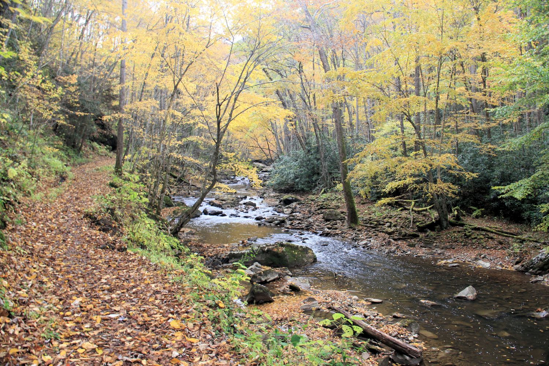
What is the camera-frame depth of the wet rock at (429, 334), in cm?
529.3
